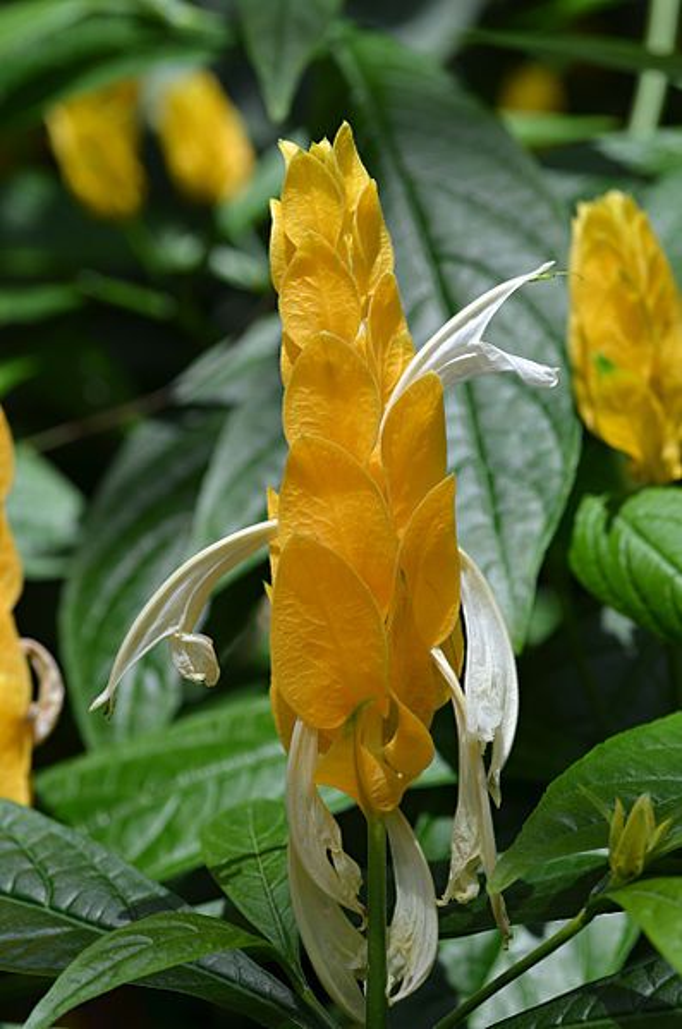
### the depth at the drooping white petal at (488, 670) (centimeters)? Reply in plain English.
Seen from the camera, the drooping white petal at (488, 670) lies at a depth of 35 cm.

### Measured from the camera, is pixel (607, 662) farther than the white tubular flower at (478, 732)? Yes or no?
yes

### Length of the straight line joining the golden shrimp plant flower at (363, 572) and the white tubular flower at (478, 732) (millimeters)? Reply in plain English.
The vector from the golden shrimp plant flower at (363, 572) to the white tubular flower at (478, 732) has a length of 28 mm.

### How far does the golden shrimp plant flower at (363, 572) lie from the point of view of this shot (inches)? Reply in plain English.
Along the camera's viewing axis, the golden shrimp plant flower at (363, 572) is 14 in out.

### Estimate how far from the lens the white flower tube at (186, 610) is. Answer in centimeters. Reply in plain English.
From where the picture was taken, the white flower tube at (186, 610) is about 36 cm away.

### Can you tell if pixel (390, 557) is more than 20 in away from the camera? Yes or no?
no

